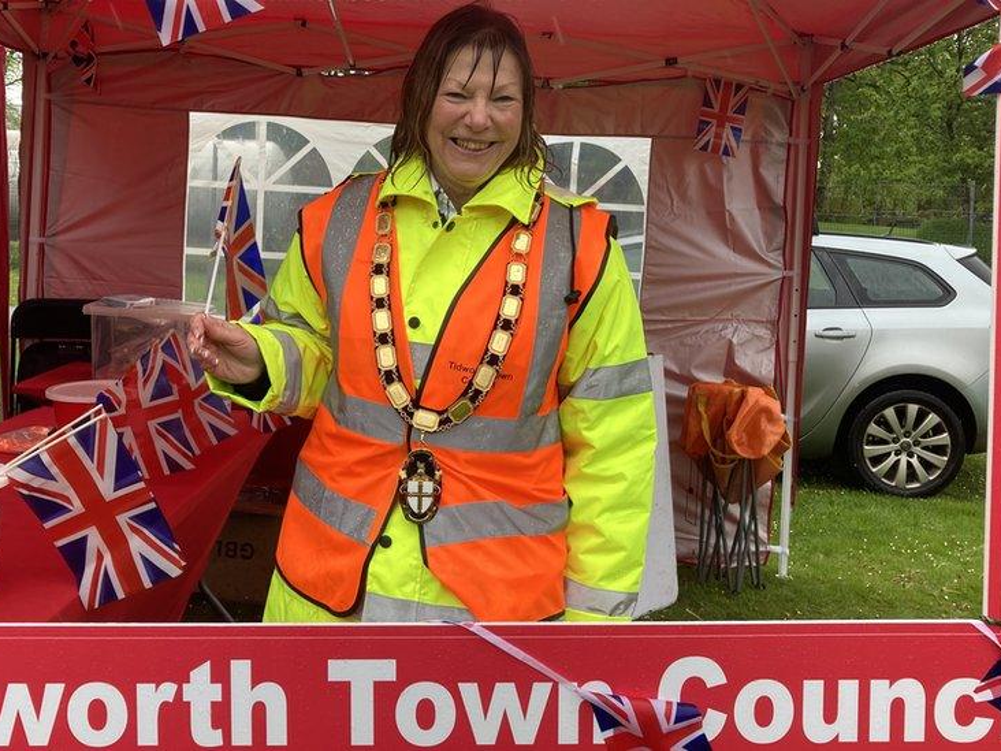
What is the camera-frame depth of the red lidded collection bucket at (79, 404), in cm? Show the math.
Edges: (51, 406), (124, 392)
Physical size parallel to the image plane ≈ 22.0 cm
Apparent size = sqrt((124 - 51)^2 + (406 - 392)^2) = 74 px
Focal length ≈ 1000 px
Depth = focal length * physical size / apparent size = 1000 * 22.0 / 74 = 297.3 cm
